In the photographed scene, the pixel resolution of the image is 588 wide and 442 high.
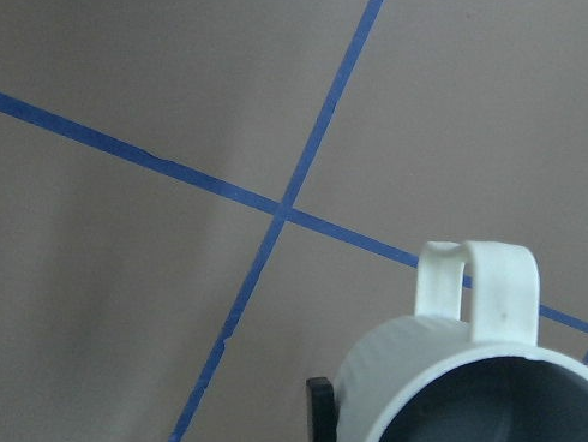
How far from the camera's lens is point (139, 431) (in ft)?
1.339

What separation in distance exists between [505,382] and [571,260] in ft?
1.264

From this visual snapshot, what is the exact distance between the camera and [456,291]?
0.188 m

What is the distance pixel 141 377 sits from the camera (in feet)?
1.298

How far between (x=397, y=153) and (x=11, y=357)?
293 mm

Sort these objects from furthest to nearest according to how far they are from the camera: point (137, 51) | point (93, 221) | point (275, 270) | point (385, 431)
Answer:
point (275, 270) > point (93, 221) > point (137, 51) > point (385, 431)

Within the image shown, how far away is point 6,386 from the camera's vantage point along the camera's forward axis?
0.364 meters

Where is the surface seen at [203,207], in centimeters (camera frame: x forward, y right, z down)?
(37.4, -6.0, -0.9)

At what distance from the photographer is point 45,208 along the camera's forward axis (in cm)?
33.9

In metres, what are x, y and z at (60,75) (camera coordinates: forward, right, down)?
(0.320, -0.132, -0.083)

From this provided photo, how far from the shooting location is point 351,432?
156 mm

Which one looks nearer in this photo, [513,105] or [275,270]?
[275,270]

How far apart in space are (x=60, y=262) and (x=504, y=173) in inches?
13.54

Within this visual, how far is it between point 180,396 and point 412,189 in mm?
231

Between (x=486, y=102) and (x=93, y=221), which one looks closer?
(x=93, y=221)

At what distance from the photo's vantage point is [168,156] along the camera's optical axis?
14.02 inches

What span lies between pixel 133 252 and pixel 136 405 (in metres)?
0.113

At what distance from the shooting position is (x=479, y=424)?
0.638 ft

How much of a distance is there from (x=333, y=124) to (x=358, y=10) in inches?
3.09

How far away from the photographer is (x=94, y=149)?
33.9cm

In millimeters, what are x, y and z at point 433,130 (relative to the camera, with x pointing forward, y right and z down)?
(422, 107, -70)

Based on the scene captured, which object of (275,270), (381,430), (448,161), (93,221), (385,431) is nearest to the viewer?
(381,430)

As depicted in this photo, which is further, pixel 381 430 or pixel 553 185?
pixel 553 185
